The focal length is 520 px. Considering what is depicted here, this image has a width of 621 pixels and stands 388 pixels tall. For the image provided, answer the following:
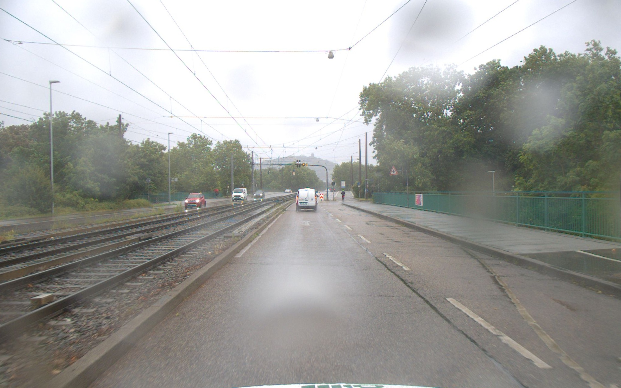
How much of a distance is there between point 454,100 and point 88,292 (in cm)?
6854

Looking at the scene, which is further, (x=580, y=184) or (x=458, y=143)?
(x=458, y=143)

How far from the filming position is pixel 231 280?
8.94 meters

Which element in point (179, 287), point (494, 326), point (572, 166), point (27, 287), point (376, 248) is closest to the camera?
point (494, 326)

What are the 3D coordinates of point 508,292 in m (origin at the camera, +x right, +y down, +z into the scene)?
(3.04, 1.53, 8.25)

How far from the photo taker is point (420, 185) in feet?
173

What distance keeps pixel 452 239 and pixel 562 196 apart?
3740 mm

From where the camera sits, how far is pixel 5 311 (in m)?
7.10

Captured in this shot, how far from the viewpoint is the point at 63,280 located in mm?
9434

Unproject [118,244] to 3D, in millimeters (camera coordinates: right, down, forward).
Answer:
(-5635, 1465, 14963)

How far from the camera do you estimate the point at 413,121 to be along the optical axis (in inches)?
2484

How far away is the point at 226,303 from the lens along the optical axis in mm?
7184

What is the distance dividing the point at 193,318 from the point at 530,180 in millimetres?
18700

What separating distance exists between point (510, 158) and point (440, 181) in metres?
8.73

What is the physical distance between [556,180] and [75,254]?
55.6 feet

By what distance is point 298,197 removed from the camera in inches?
1658

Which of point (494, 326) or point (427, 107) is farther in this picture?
point (427, 107)

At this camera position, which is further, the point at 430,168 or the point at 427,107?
the point at 427,107

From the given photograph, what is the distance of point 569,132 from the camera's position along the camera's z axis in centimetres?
1975

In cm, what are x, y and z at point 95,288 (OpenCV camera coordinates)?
(-336, 142, 798)

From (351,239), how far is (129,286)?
9.79 metres

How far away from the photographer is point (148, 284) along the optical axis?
888cm

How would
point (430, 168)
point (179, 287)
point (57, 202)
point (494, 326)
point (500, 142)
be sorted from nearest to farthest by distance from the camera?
point (494, 326), point (179, 287), point (57, 202), point (430, 168), point (500, 142)
